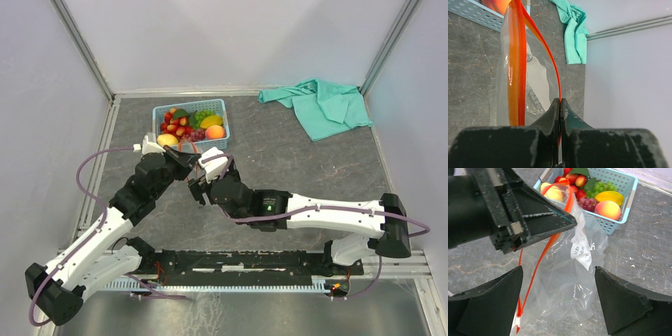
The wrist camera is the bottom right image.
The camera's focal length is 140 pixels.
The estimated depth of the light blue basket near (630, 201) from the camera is 16 in.
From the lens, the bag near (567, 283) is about 15 in away.
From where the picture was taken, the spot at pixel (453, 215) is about 4 in away.
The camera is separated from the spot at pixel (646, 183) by 22 in.
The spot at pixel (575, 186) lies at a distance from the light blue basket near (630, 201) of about 7 in.
